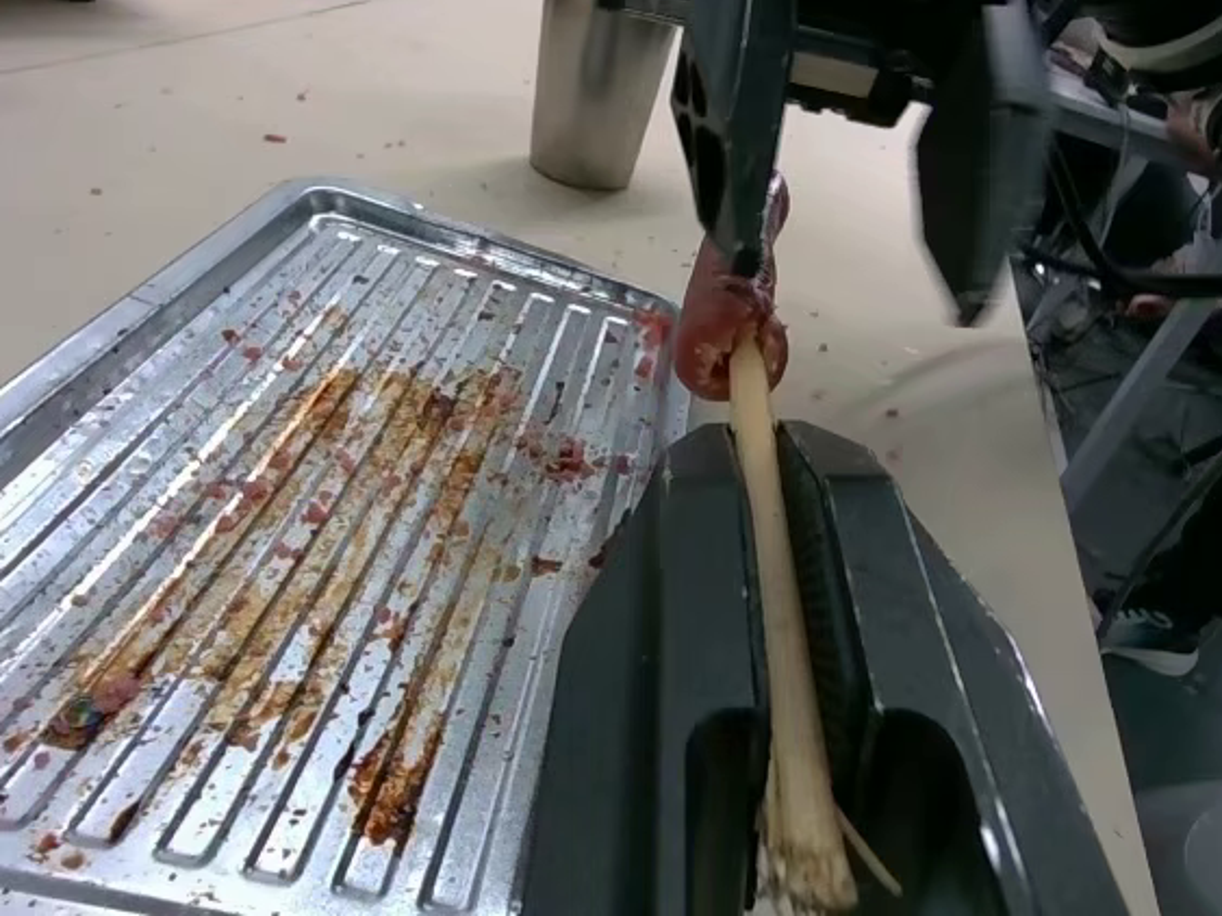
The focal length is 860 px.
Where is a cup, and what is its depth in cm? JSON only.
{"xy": [604, 66], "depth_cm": 35.8}
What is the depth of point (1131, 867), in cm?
16.3
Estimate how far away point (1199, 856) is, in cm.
31.7
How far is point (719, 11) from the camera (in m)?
0.129
